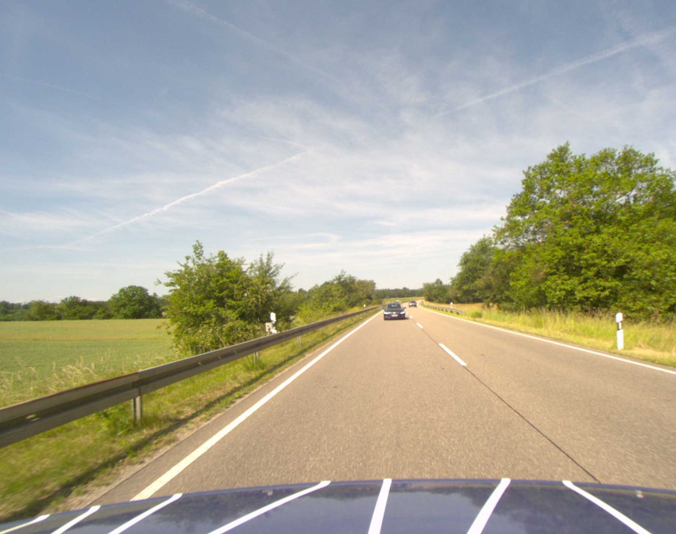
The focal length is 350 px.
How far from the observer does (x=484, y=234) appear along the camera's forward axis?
132 feet

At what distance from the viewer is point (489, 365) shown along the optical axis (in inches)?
317

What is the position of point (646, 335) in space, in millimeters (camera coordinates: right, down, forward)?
(10265, 2244, 10111)

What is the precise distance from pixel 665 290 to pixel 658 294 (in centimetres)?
196

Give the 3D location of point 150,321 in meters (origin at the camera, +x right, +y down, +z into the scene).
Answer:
(-36.34, 11.21, 74.59)

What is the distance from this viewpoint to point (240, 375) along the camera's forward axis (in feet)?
26.2

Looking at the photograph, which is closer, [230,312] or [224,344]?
[224,344]

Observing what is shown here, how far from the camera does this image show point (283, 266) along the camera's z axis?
2066cm

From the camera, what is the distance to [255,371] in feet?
27.2

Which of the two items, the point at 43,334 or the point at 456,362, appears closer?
the point at 456,362

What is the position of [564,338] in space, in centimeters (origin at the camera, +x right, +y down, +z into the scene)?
(918, 284, 1276)

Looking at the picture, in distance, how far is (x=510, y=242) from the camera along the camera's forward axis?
2760 cm

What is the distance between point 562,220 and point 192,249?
2400cm

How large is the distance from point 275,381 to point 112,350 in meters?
31.7

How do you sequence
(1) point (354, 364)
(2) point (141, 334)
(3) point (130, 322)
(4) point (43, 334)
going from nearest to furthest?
(1) point (354, 364)
(2) point (141, 334)
(4) point (43, 334)
(3) point (130, 322)

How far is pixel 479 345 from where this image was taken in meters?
11.4

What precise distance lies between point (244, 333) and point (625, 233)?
2546 centimetres

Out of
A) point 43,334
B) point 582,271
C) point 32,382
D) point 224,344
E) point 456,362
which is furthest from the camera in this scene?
point 43,334

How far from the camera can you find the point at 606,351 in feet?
28.9

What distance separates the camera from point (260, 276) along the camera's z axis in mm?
19412

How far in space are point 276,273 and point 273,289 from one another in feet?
5.17

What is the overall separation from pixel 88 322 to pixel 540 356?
80875mm

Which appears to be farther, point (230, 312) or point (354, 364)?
point (230, 312)
